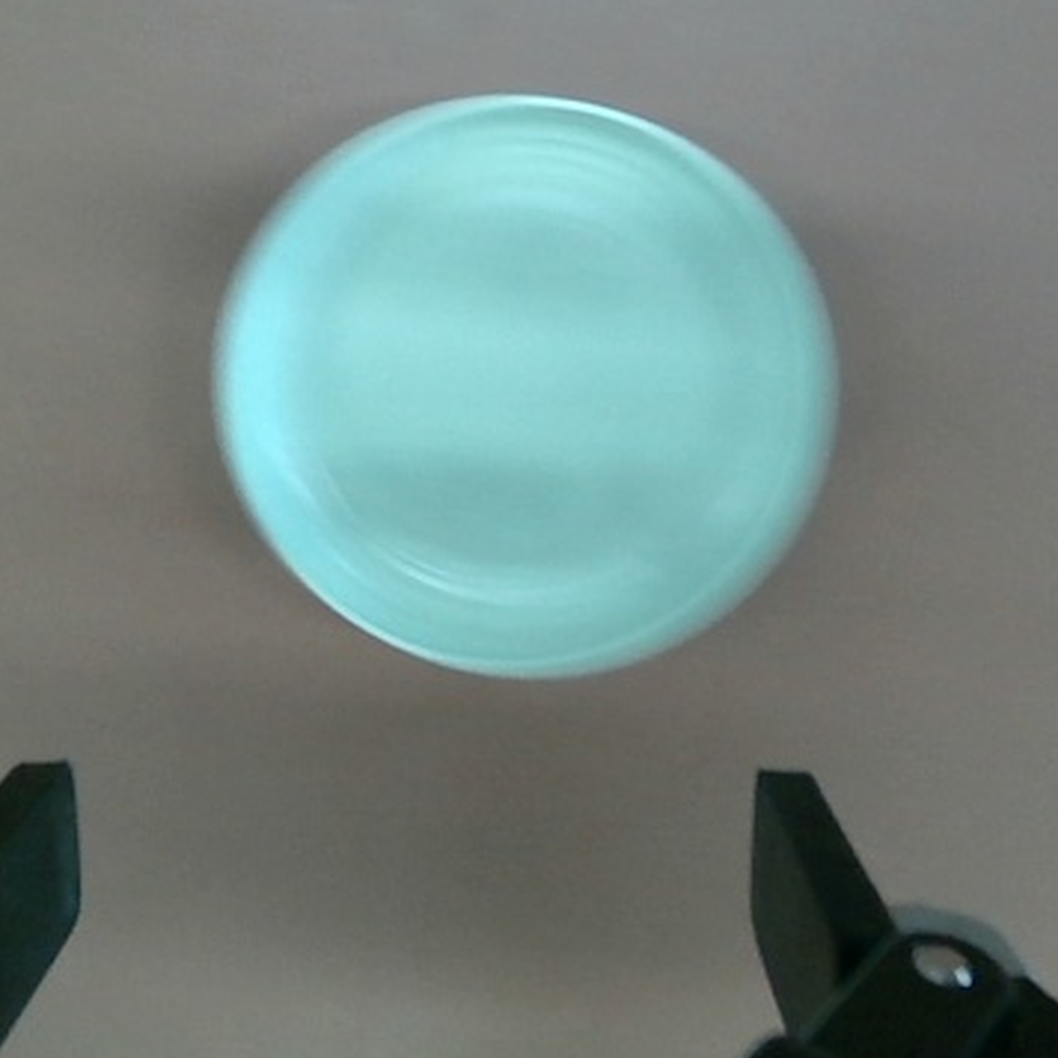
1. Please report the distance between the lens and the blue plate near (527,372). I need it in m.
0.401 m.
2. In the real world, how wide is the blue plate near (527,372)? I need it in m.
0.205 m.
